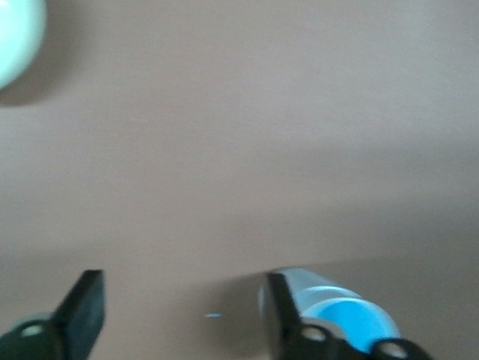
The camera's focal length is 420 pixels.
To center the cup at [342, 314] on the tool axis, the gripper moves 11.1 cm right and 7.7 cm down.
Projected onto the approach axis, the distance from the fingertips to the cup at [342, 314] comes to 14.6 cm.
